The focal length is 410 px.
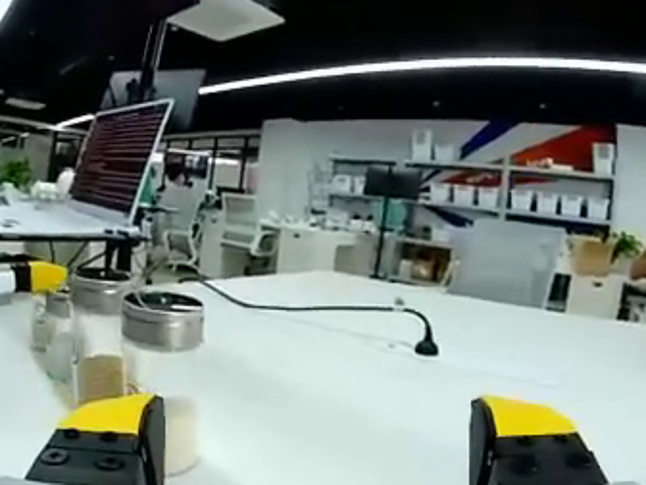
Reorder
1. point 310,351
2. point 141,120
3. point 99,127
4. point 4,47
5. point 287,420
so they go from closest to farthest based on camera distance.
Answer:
point 287,420
point 310,351
point 141,120
point 99,127
point 4,47

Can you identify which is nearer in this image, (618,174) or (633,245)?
(633,245)

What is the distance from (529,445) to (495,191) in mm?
5302

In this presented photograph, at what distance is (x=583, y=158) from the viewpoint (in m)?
4.257

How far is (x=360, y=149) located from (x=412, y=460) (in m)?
5.645

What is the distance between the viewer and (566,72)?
3.720 meters

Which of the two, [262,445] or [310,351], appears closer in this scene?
[262,445]

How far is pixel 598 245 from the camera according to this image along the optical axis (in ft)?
7.236

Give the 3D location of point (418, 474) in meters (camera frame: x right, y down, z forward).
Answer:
(0.073, 0.181, 0.271)

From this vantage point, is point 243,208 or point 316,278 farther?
point 243,208

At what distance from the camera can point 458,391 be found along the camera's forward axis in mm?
443

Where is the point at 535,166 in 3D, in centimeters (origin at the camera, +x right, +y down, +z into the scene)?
(266.7, -91.9, 451.1)

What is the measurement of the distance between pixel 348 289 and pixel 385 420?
693mm

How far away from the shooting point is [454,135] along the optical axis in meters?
5.268

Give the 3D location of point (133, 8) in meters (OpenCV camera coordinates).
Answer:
(-0.350, -0.425, 0.594)

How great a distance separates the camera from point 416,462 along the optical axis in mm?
288

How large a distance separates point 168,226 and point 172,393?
2.861 meters

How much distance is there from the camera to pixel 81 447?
8.0 cm

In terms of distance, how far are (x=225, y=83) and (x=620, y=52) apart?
14.435ft

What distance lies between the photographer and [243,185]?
5.648 metres

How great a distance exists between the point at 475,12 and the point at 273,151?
12.214 ft

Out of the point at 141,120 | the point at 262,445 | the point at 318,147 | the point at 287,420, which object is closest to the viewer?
the point at 262,445

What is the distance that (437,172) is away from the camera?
211.17 inches
